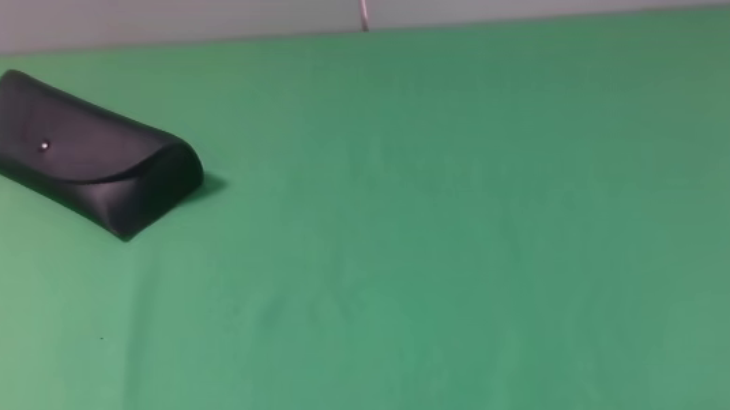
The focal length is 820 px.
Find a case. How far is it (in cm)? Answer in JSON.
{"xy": [81, 155], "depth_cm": 53.5}
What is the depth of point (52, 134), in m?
0.550
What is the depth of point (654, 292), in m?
0.454
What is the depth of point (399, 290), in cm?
47.7
